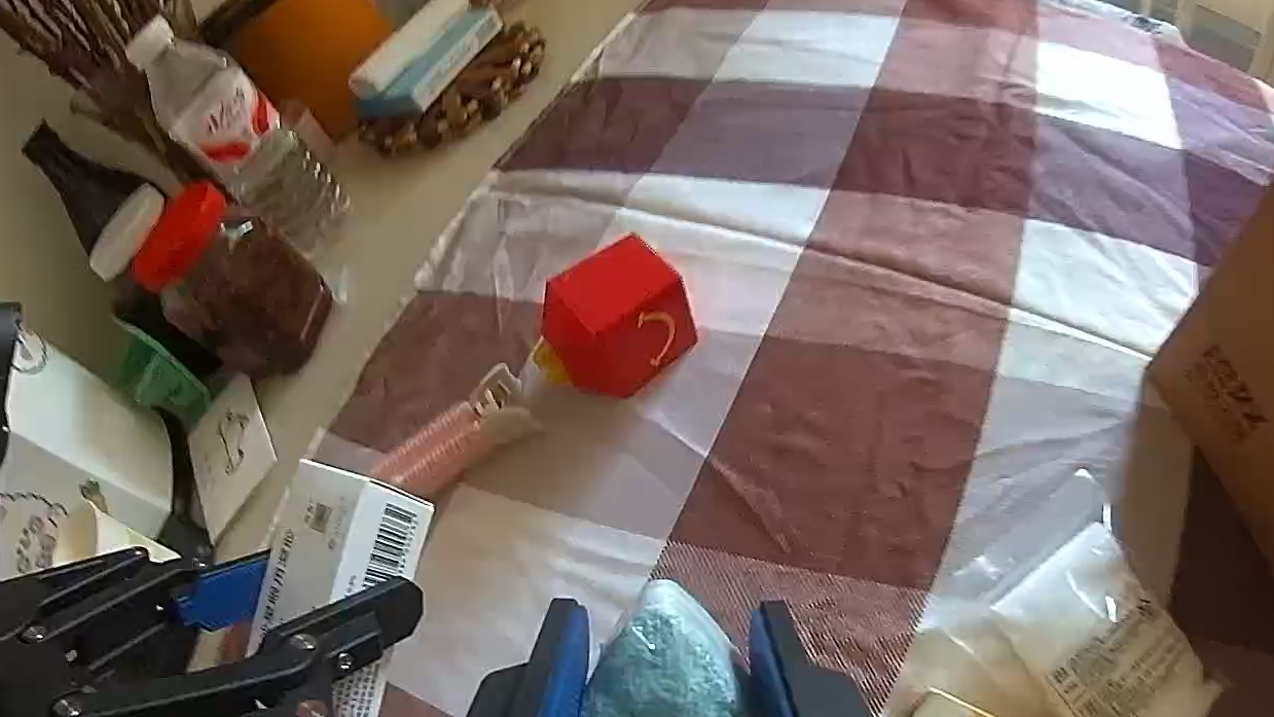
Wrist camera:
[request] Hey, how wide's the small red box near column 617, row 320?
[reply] Approximately 2.4 inches.
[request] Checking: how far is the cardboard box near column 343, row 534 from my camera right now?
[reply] Approximately 6.0 inches.
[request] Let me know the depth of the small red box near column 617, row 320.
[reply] Approximately 9.6 inches.
